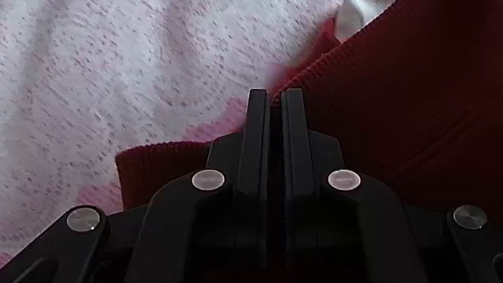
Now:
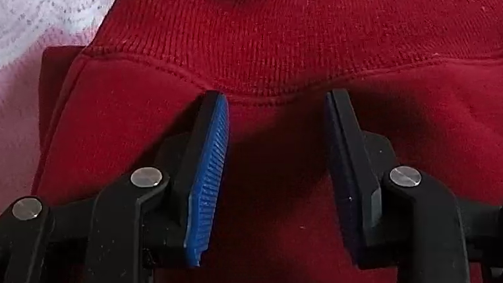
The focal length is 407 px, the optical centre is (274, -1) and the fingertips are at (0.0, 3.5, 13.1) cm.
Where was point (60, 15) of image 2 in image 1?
[84, 171]
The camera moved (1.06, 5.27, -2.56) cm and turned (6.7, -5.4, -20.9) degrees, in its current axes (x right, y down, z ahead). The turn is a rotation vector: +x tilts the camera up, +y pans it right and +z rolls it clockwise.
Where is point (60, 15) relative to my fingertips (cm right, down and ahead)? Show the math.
Match in image 1: (84, 171)
Lens distortion: too large to triangulate
Estimated depth ≈ 17.4 cm
Right of the camera ≈ -10.2 cm
Down from the camera ≈ 0.8 cm
From the fingertips = (right, down, depth) − fingertips = (-10.2, 0.8, 17.4) − (0.0, 3.5, 13.1) = (-10.2, -2.7, 4.3) cm
Is that point where the fingertips would close? no
